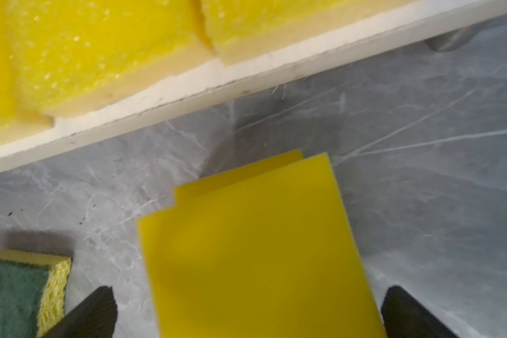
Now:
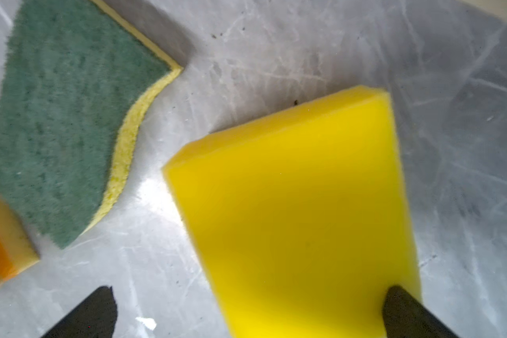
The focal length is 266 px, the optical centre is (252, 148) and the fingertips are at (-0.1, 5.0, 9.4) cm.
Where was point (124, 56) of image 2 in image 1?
[16, 281]
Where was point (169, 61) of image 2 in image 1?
[54, 261]
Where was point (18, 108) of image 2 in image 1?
out of view
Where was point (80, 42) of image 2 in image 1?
out of view
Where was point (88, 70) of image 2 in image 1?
[2, 306]
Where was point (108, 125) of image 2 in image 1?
[22, 337]
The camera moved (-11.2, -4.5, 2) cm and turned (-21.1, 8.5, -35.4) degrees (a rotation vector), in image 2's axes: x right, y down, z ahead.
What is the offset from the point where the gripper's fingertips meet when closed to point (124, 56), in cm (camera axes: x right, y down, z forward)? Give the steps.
In image 1: (16, 281)
Lens distortion: small
With the camera's turn undone = (16, 281) rotated by (21.1, -8.5, 35.4) degrees = (-71, -2)
Parallax in x = -71 - 124 = -195 px
Pixels from centre = -71 - 252 = -323 px
Depth = (focal length * move right - pixels from centre * move ahead) / parallax = (266 * (-11.2) - (-323) * 2) / (-195) = (-2979.2 - (-646)) / (-195) = -2333.2 / (-195) = 12.0 cm
Right of the camera ~ -5.7 cm
Down from the camera ~ -3.9 cm
Offset = (right, down, depth) - fingertips = (-5.7, -3.9, 12.0) - (-0.1, 5.0, 9.4) = (-5.6, -8.9, 2.6) cm
If I closed now, would that point be between the fingertips? no
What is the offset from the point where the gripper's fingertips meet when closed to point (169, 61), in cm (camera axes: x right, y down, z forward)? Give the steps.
In image 1: (54, 261)
Lens distortion: small
With the camera's turn undone = (54, 261) rotated by (21.1, -8.5, 35.4) degrees = (-17, 7)
Parallax in x = -17 - 169 = -186 px
Pixels from centre = -17 - 252 = -269 px
Depth = (focal length * move right - pixels from centre * move ahead) / parallax = (266 * (-11.2) - (-269) * 2) / (-186) = (-2979.2 - (-538)) / (-186) = -2441.2 / (-186) = 13.1 cm
Right of the camera ~ -4.1 cm
Down from the camera ~ -4.0 cm
Offset = (right, down, depth) - fingertips = (-4.1, -4.0, 13.1) - (-0.1, 5.0, 9.4) = (-4.0, -9.0, 3.7) cm
If I closed now, would that point be between the fingertips? no
